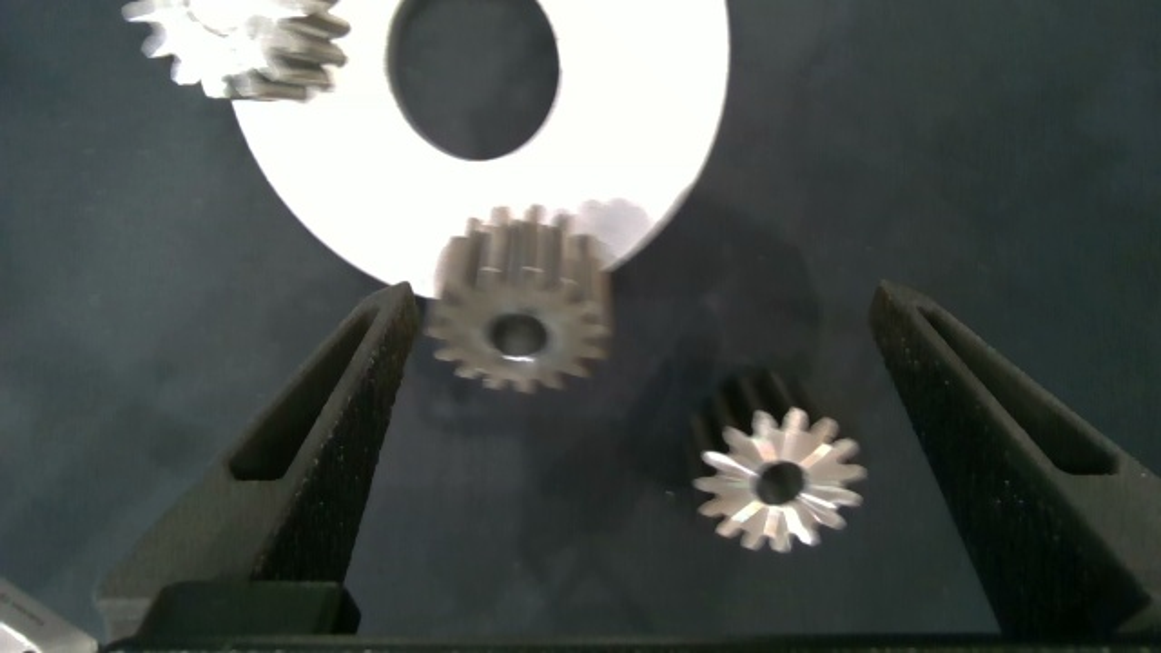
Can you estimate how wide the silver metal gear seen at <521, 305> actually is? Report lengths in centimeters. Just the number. 4.0
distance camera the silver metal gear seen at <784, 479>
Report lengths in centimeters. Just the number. 17.9
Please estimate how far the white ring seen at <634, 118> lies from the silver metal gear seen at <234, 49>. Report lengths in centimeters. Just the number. 9.6
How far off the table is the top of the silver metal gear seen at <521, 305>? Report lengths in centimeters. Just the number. 5.0
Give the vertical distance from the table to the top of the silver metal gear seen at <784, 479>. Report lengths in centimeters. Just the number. 3.0
